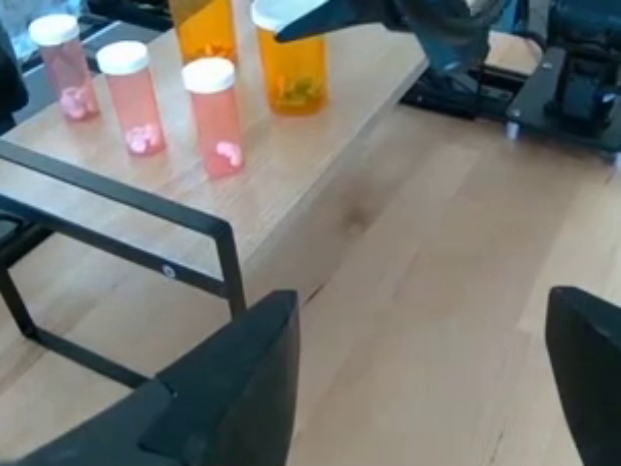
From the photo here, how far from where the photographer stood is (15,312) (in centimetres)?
47.2

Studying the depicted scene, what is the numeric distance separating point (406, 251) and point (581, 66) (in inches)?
9.86

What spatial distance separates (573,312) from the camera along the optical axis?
0.306 feet

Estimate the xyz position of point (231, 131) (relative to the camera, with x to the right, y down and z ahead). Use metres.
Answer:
(-0.042, -0.056, 0.362)

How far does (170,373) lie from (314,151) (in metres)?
0.317

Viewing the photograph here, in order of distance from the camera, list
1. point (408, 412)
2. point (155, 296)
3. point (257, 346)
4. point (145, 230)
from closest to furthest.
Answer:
point (257, 346)
point (145, 230)
point (408, 412)
point (155, 296)

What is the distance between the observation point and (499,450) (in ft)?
1.297

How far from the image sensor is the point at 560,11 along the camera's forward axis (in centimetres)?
55.4

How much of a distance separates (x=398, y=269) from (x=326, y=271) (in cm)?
5.5

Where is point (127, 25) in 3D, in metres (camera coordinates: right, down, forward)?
(-0.246, -0.283, 0.910)

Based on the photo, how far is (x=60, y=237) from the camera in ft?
1.876

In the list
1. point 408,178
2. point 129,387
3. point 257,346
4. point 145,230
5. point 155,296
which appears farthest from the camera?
point 408,178

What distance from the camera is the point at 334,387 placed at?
0.437 m

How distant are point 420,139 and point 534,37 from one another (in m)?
0.259

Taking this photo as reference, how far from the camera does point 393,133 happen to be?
2.143ft

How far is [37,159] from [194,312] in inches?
7.63

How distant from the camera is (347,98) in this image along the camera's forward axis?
42.6 centimetres

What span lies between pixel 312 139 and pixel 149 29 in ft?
1.861

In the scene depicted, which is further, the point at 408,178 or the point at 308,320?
the point at 408,178

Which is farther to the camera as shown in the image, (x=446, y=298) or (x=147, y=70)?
(x=446, y=298)

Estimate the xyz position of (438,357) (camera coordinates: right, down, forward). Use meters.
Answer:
(0.089, 0.084, 0.449)

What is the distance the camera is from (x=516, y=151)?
61.9 centimetres
